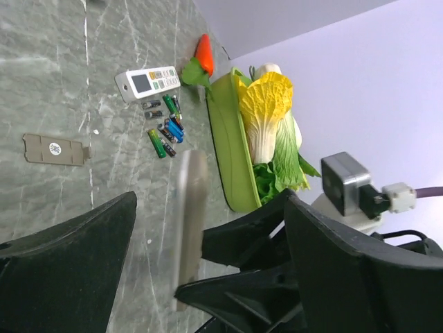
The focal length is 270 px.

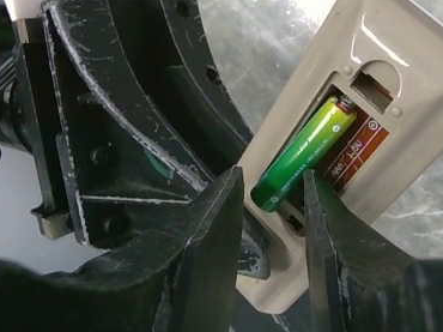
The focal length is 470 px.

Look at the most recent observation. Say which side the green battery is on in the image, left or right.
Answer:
right
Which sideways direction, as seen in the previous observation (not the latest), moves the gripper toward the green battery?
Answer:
left
